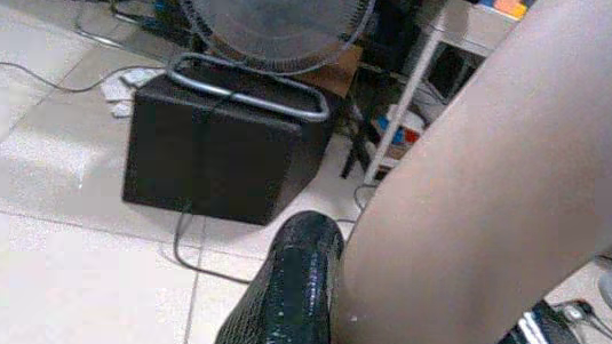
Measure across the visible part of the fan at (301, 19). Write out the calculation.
Physical size: about 38.0 cm
Endpoints: (186, 13), (365, 23)
Size in pixels = sqrt((365 - 186)^2 + (23 - 13)^2) = 179 px
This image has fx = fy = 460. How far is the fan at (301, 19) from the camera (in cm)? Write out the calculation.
Depth = focal length * physical size / size in pixels = 460 * 38.0 / 179 = 97.7 cm
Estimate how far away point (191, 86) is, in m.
1.003
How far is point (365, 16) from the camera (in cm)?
100.6
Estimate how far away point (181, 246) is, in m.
1.020
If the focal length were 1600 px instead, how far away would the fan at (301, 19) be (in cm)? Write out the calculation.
Depth = focal length * physical size / size in pixels = 1600 * 38.0 / 179 = 339.7 cm
